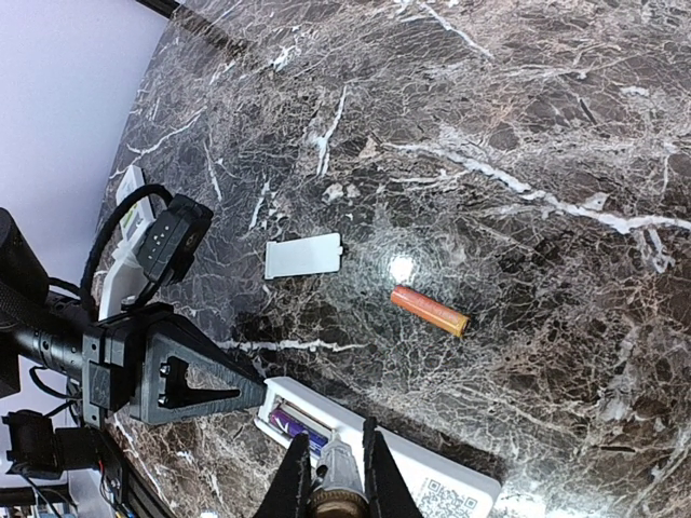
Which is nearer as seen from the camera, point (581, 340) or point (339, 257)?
point (581, 340)

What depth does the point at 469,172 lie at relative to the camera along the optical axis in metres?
0.185

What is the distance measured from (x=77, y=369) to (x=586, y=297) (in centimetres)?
29.2

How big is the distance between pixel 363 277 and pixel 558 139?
0.132 meters

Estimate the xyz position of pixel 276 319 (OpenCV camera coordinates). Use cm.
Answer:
(-4.0, 4.1, 24.7)

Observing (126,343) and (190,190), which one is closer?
(126,343)

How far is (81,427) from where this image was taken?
0.401m

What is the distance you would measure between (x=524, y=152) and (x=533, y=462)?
0.153 m

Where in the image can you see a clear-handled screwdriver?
(338,469)

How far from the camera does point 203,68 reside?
1.288 feet

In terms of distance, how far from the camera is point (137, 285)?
0.694ft

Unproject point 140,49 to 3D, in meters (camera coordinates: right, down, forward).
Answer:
(-0.371, -0.402, 0.560)

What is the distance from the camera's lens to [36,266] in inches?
7.17

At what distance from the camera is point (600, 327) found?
134 millimetres

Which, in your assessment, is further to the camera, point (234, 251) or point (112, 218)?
point (234, 251)

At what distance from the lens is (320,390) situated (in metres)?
0.217

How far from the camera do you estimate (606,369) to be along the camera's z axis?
0.129 m

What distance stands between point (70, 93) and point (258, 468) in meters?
0.639
